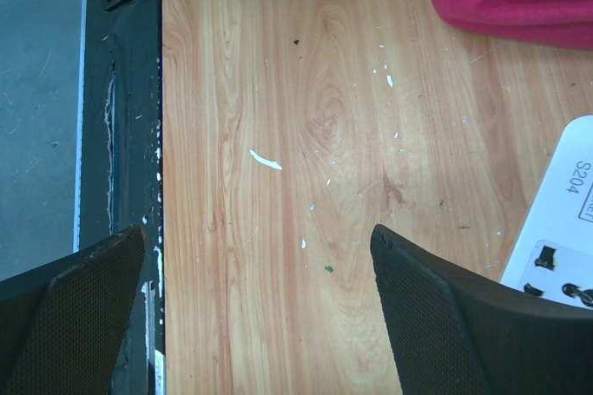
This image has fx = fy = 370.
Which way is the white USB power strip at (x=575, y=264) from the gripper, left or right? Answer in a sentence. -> The side of the gripper that the white USB power strip at (x=575, y=264) is on is the right.
